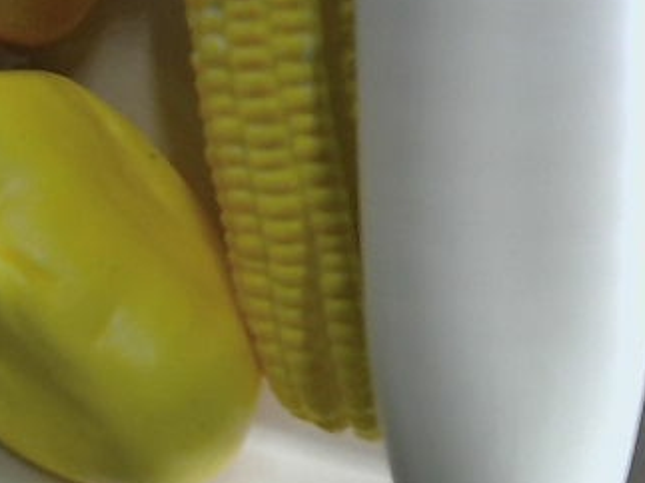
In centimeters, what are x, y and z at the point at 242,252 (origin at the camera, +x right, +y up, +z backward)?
(-1.2, -0.2, -14.3)

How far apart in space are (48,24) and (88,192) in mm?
40

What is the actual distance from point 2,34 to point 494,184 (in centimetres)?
12.7

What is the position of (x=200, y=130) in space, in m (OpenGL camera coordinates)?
(-0.025, 0.023, -0.198)

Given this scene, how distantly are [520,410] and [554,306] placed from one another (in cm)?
1.2

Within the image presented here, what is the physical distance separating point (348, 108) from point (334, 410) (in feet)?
0.155

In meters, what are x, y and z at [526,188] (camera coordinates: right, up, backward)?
(0.022, 0.006, -0.098)

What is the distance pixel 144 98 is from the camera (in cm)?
19.9

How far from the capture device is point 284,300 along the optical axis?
0.139m

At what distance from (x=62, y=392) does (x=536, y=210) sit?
0.341 feet

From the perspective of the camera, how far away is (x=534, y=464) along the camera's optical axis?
0.323 feet

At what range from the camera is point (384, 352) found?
0.107 m

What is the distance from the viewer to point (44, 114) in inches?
6.85

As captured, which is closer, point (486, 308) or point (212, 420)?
point (486, 308)

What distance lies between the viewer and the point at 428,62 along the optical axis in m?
0.101

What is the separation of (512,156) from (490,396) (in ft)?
0.086

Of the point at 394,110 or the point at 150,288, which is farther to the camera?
the point at 150,288

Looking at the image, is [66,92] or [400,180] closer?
[400,180]

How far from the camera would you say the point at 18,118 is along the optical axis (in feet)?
0.563

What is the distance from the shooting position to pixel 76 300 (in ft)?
0.538

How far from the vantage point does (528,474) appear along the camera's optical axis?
9.8 centimetres
